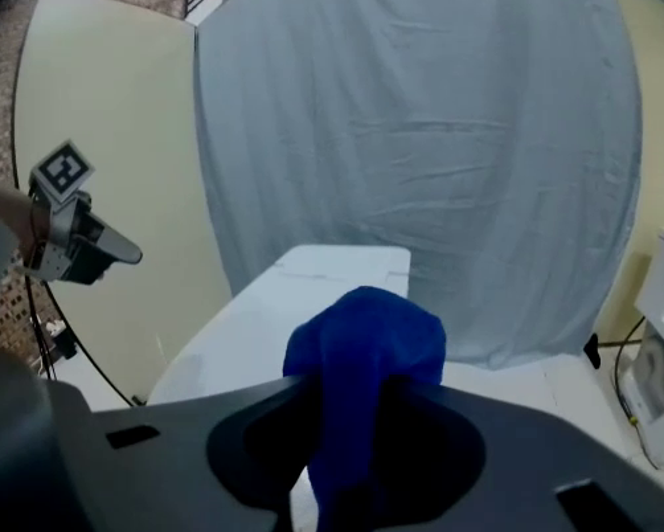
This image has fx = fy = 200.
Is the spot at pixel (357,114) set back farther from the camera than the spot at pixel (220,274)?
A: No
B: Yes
A: No
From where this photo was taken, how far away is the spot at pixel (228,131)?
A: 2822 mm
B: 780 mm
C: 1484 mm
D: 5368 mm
B: 780 mm
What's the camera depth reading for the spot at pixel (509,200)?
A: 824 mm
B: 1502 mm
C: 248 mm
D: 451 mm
D: 451 mm
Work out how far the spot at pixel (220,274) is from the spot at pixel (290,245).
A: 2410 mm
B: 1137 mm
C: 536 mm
C: 536 mm
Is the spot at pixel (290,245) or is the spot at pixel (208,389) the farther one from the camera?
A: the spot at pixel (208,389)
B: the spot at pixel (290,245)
B: the spot at pixel (290,245)
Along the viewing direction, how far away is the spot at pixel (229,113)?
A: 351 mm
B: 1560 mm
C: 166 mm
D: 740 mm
D: 740 mm
